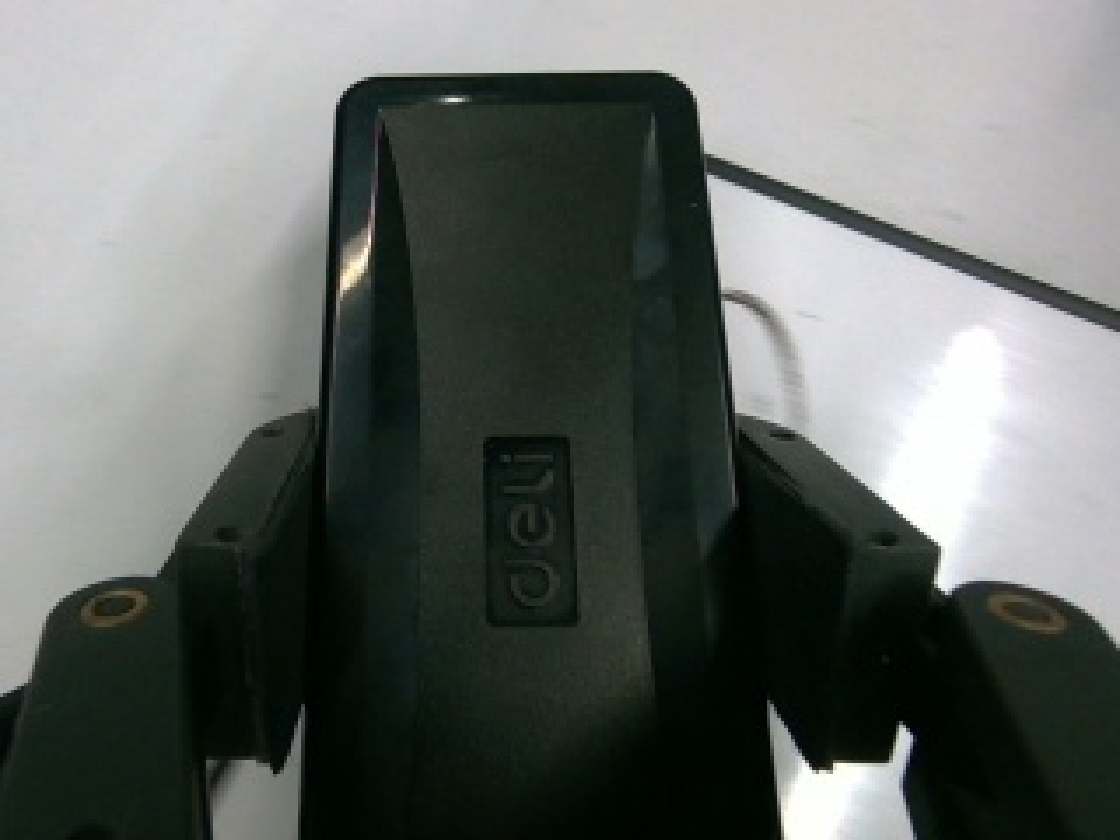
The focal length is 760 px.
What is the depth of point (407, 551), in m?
0.076
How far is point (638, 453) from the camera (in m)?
0.079
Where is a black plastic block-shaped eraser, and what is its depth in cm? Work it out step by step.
Location: (523, 474)
Opposite edges: (323, 455), (729, 455)
Size in pixels = 729 - 323 = 406 px
True size ≈ 4.2 cm
Distance = focal length × true size / size in pixels = 760 × 4.2 / 406 = 7.9 cm
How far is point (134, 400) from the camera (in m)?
0.132
